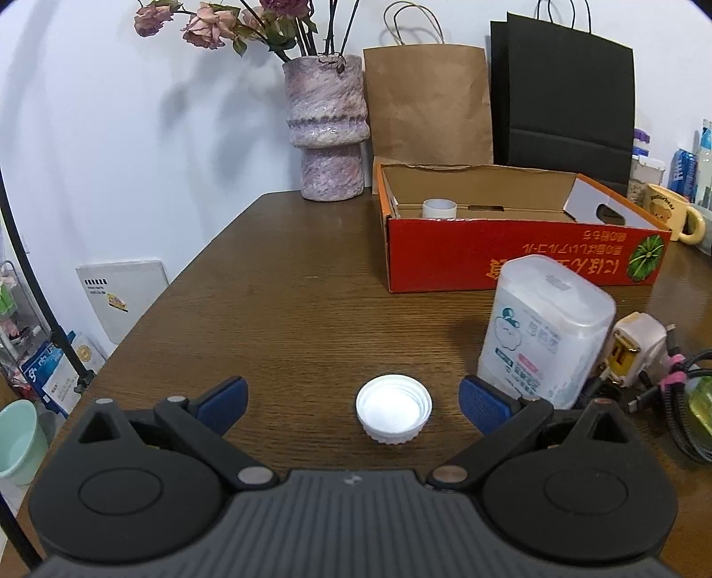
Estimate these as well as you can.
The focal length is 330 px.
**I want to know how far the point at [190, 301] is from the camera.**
From the viewpoint of this photo, the point at [190, 301] is 30.4 cm away.

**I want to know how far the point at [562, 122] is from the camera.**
From the viewpoint of this photo, the point at [562, 122] is 39.5 cm away.

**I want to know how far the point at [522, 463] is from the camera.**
From the viewpoint of this photo, the point at [522, 463] is 5.9 cm away.

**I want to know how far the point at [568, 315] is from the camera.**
From the viewpoint of this photo, the point at [568, 315] is 12.6 cm away.

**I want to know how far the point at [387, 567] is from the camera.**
From the viewpoint of this photo, the point at [387, 567] is 3.6 cm away.

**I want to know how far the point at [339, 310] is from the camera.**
From the viewpoint of this photo, the point at [339, 310] is 27.6 cm away.

